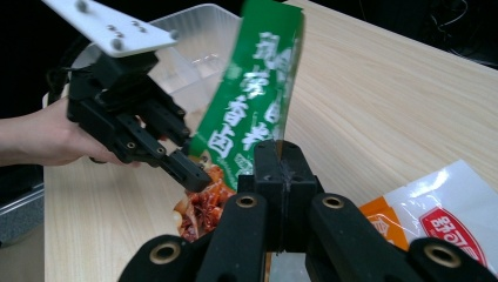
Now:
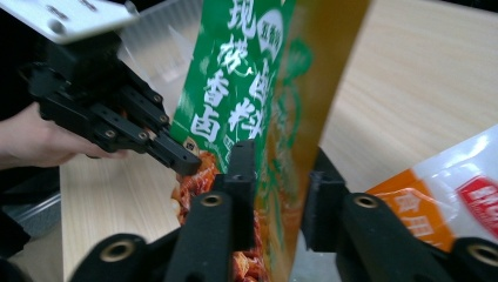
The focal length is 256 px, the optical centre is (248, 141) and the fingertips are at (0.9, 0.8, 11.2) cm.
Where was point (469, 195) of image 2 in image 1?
[429, 223]
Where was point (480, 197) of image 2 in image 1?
[438, 226]
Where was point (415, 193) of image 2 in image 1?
[384, 219]
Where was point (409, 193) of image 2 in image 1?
[379, 219]
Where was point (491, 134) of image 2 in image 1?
[450, 170]
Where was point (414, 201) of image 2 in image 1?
[383, 227]
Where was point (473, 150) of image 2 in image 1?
[435, 184]
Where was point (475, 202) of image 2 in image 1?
[433, 230]
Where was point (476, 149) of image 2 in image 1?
[437, 183]
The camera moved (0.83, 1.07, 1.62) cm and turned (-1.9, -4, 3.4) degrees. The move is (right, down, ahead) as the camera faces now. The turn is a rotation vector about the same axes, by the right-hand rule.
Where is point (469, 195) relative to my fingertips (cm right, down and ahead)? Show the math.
Same point in image 1: (429, 223)
Lens distortion: small
Corrected for the turn = (429, 223) rotated by (1.9, 4, -3.4) degrees = (460, 206)
Shift in y = 206 - 195 = 11 px
Pixels from centre = 206 - 141 = 65 px
Depth = (focal length * move down - pixels from centre * move ahead) / shift = (256 * 1.07 - 65 * 1.62) / 11 = (273.92 - 105.3) / 11 = 168.62 / 11 = 15.3 cm
Right of the camera: about 13.4 cm
Down from the camera: about 3.3 cm
From the fingertips = (right, down, depth) - fingertips = (13.4, 3.3, 15.3) - (0.9, 0.8, 11.2) = (12.5, 2.5, 4.1) cm
Between the fingers? no
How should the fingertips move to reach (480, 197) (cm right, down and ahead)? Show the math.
Same point in image 1: (438, 226)
Lens distortion: small
Corrected for the turn = (438, 226) rotated by (1.9, 4, -3.4) degrees = (470, 209)
Shift in y = 209 - 197 = 12 px
Pixels from centre = 209 - 141 = 68 px
Depth = (focal length * move down - pixels from centre * move ahead) / shift = (256 * 1.07 - 68 * 1.62) / 12 = (273.92 - 110.16) / 12 = 163.76 / 12 = 13.6 cm
Right of the camera: about 12.5 cm
Down from the camera: about 3.0 cm
From the fingertips = (right, down, depth) - fingertips = (12.5, 3.0, 13.6) - (0.9, 0.8, 11.2) = (11.6, 2.2, 2.4) cm
Between the fingers? no
